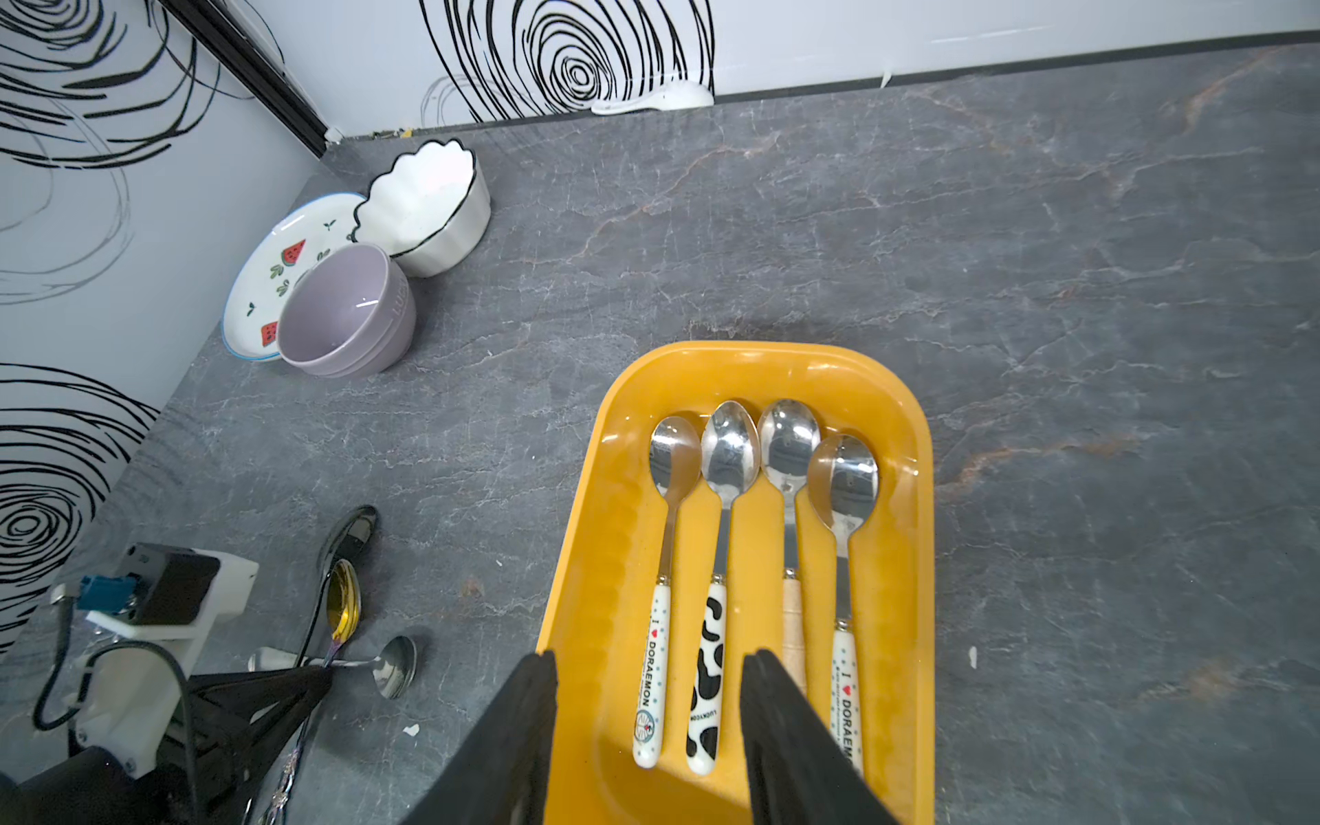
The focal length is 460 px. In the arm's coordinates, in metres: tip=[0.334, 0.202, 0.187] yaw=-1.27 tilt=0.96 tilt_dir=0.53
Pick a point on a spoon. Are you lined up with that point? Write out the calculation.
Spoon: pixel (731, 465)
Where the gripper would land if lowered vertically: (755, 664)
Offset right in the picture ≈ -0.002 m
Offset up in the picture ≈ 0.098 m
Picture right, in the arm's axes = (cos(yaw), sin(yaw)) = (cos(-1.27), sin(-1.27)) = (0.296, -0.955)
Picture up, in the arm's axes = (-sin(yaw), cos(yaw)) = (0.955, 0.296)
Move = offset right × picture right + offset up × picture up = -0.002 × (0.296, -0.955) + 0.098 × (0.955, 0.296) = (0.093, 0.031) m
New position = tip + move = (0.334, 0.202) + (0.093, 0.031) = (0.427, 0.233) m
Distance to move = √(0.093² + 0.031²) = 0.098 m
Lined up (within 0.02 m)? 0.098 ≥ 0.02, so no
